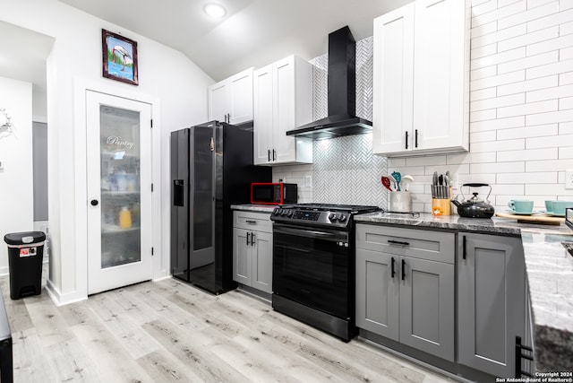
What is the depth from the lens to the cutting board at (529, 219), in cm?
162.4
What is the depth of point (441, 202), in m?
2.19
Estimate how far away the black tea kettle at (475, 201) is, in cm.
197.7
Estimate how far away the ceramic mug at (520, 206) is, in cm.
175.4
